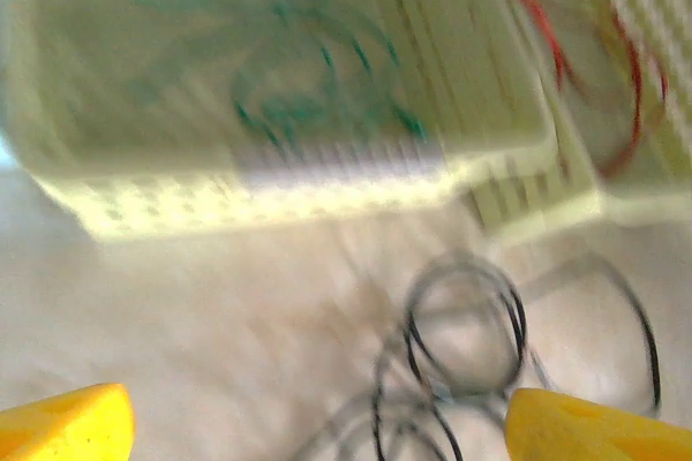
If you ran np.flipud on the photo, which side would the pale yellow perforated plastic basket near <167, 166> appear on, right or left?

left

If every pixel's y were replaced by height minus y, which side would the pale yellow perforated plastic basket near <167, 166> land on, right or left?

left

